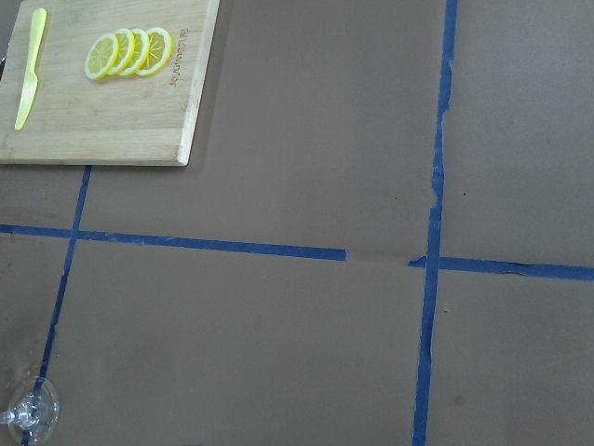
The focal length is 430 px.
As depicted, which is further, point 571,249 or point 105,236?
point 105,236

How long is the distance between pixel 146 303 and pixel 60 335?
118 mm

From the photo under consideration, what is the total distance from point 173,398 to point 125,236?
178 millimetres

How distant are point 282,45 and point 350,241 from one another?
0.224m

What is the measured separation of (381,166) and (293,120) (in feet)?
0.337

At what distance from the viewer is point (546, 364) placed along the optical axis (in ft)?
1.006

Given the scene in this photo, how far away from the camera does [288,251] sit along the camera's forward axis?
398 millimetres

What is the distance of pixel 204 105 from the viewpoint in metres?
0.469

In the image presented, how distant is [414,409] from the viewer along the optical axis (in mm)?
332

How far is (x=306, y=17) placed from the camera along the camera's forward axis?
44.6 centimetres

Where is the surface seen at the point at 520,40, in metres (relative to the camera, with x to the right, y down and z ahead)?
(0.189, -0.154, 0.361)

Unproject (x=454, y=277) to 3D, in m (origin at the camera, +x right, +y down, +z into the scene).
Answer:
(0.125, 0.044, 0.341)

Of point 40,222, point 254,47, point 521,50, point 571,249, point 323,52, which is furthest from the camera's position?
point 40,222

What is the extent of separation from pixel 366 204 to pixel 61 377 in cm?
37.0

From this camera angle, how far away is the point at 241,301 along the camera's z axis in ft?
1.326

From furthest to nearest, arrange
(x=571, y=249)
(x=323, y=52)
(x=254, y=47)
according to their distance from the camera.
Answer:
(x=254, y=47) → (x=323, y=52) → (x=571, y=249)

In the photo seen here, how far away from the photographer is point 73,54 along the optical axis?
0.542 m

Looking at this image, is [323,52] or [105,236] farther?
[105,236]

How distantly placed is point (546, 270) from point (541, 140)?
0.103 m

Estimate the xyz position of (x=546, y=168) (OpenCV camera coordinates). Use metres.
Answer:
(0.194, -0.043, 0.334)

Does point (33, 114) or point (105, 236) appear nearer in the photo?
point (105, 236)

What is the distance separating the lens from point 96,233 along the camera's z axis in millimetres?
486

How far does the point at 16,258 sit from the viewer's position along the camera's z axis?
0.524 m
